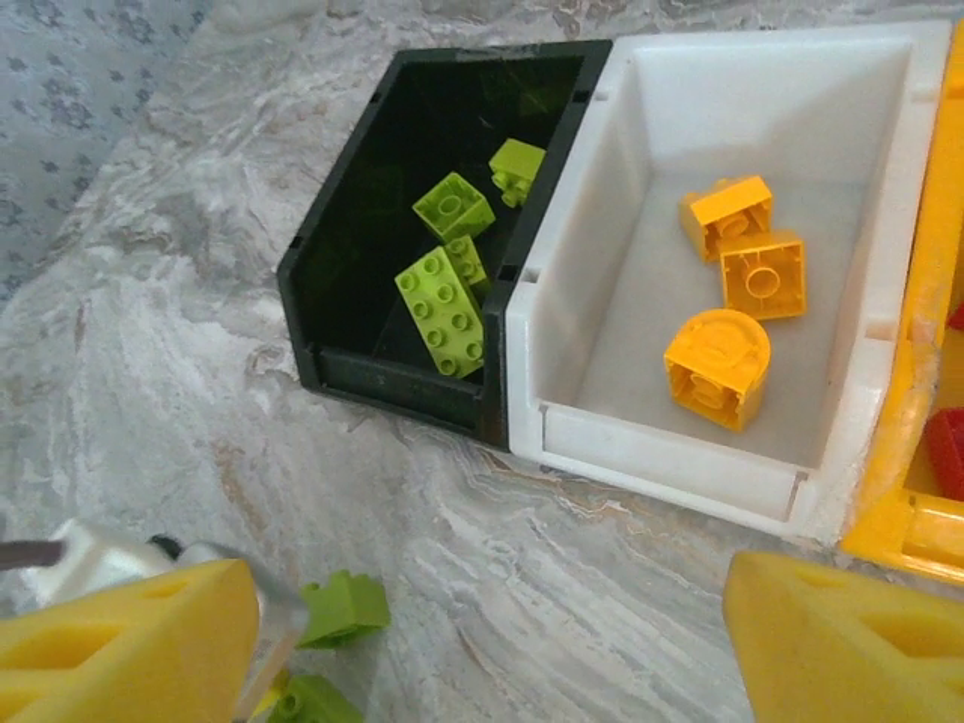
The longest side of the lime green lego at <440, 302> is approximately 0.062 m.
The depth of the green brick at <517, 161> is 0.307 m.
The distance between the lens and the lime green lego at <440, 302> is 0.291 m.
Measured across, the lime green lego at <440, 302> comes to 0.033 m.
